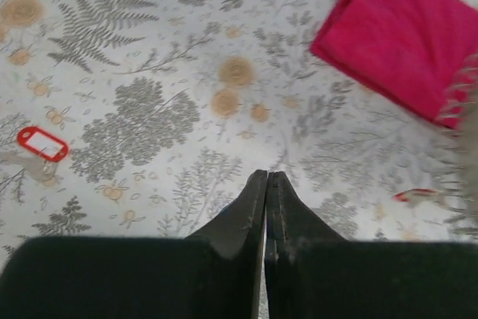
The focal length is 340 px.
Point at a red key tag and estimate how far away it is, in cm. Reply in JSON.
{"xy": [33, 138], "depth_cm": 31.8}
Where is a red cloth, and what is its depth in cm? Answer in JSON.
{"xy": [397, 33], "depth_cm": 42.4}
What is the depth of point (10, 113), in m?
0.324
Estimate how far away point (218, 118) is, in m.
0.362
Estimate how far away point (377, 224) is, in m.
0.356
